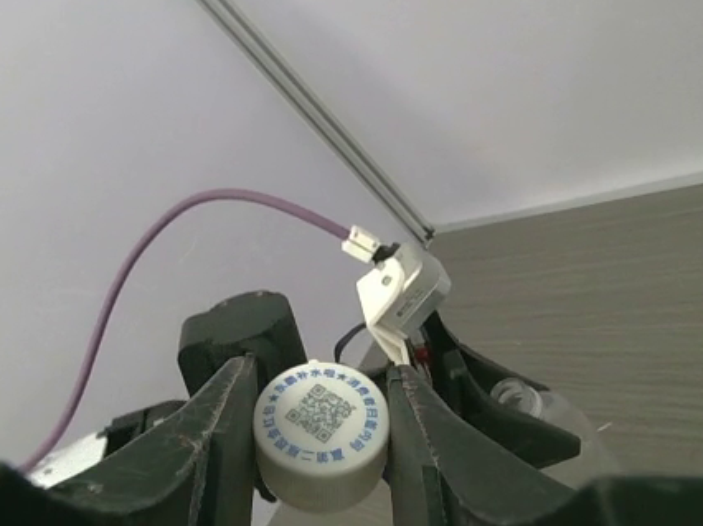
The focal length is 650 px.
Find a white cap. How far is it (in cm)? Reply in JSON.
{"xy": [322, 417], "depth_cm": 13.0}
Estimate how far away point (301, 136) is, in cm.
102.3
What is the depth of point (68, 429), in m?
0.807
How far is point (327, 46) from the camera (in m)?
0.917
